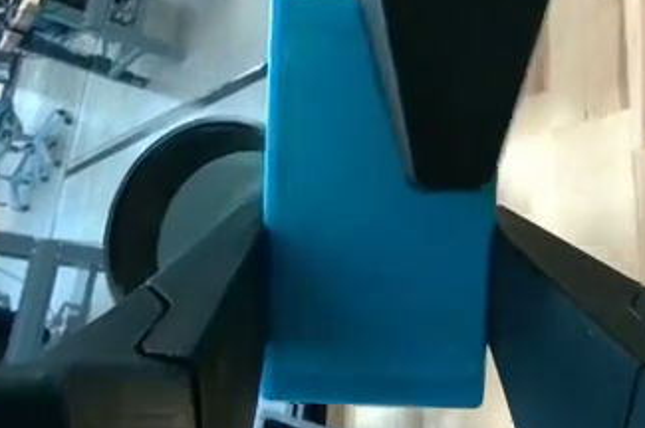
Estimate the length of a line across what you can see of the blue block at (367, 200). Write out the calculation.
Physical span ≈ 3.2 cm
Endpoints: (264, 197), (492, 204)
Apparent span = √((492 - 264)² + (204 - 197)²) = 228 px
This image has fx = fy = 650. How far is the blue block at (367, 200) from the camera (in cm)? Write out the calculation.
Depth = focal length × physical span / apparent span = 650 × 3.2 / 228 = 9.1 cm
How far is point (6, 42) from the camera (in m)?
3.243
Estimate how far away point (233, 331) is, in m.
0.077
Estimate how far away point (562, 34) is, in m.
0.363
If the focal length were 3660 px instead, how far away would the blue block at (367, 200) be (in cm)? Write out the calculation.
Depth = focal length × physical span / apparent span = 3660 × 3.2 / 228 = 51.4 cm
